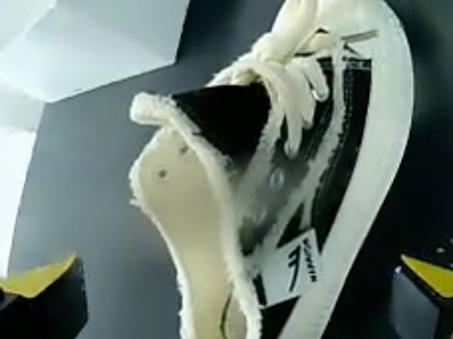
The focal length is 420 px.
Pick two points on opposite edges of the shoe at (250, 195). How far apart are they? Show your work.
Actual span ≈ 14.5 cm
Opposite edges: (155, 226), (403, 147)
Span in the image = sqrt((403 - 155)^2 + (226 - 147)^2) = 260 px
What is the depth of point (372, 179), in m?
0.214
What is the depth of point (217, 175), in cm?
16.1
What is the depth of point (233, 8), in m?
0.389
